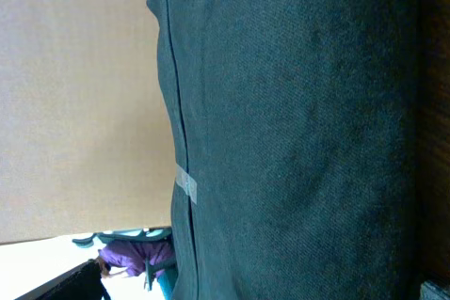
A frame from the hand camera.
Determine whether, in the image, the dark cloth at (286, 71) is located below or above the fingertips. above
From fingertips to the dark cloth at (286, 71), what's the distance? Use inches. approx 2.4 in
